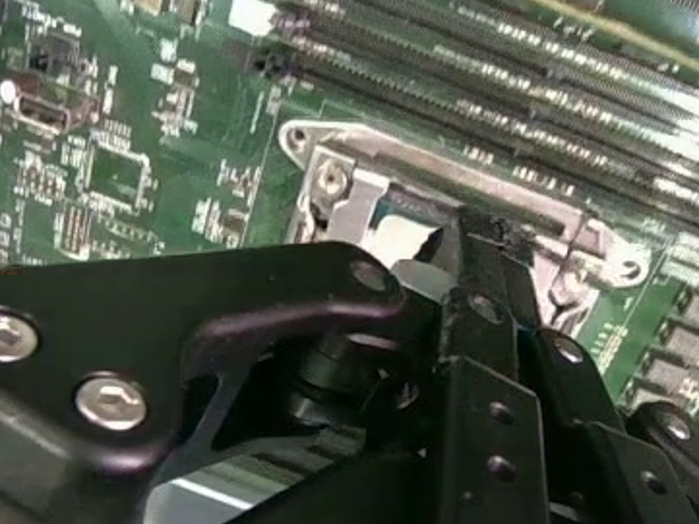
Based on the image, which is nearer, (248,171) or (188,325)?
(188,325)

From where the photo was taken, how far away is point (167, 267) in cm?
9.3

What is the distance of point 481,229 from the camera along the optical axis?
0.151 metres

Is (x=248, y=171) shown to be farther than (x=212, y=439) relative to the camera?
Yes

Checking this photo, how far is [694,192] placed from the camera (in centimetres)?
18.5

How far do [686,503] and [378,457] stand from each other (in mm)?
38

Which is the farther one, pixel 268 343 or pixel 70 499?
pixel 268 343

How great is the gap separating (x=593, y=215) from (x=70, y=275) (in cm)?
14.3

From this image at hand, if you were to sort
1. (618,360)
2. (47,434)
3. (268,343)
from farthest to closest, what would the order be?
(618,360) → (268,343) → (47,434)

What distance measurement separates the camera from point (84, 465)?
66 millimetres

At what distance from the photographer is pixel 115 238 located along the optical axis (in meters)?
0.228

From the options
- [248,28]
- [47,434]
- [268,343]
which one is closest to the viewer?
[47,434]

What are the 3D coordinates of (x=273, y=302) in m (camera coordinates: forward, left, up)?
(0.096, 0.009, -0.005)

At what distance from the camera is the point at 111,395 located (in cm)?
7.2

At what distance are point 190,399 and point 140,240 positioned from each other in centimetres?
14.0

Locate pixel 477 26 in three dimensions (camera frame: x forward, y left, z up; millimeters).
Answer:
(181, -30, 55)

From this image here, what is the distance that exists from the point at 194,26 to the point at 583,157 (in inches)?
4.02

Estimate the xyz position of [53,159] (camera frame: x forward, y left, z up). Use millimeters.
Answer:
(223, 81, 28)

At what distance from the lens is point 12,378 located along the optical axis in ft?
0.227

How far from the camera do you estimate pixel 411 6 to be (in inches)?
7.19

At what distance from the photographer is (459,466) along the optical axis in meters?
0.078

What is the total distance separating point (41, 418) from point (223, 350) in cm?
2.6

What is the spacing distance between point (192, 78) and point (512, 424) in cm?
14.6
